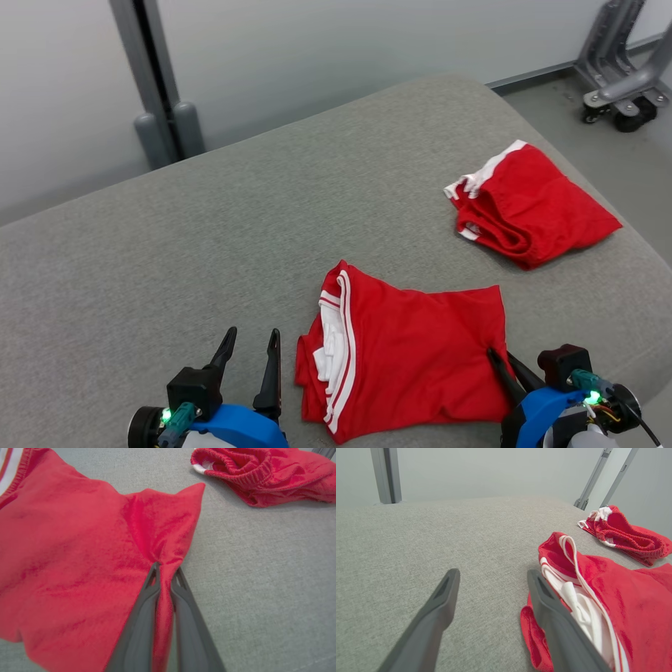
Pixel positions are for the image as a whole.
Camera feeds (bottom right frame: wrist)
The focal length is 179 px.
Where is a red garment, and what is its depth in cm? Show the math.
Location: (626, 534)
Endpoints: (590, 513), (663, 558)
Apparent span = √((663 - 590)² + (558 - 513)²) = 86 px
Physical span ≈ 14.5 cm
Depth = focal length × physical span / apparent span = 179 × 14.5 / 86 = 30.2 cm
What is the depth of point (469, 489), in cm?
69.1
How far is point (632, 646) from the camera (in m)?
0.137
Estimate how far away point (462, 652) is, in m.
0.131
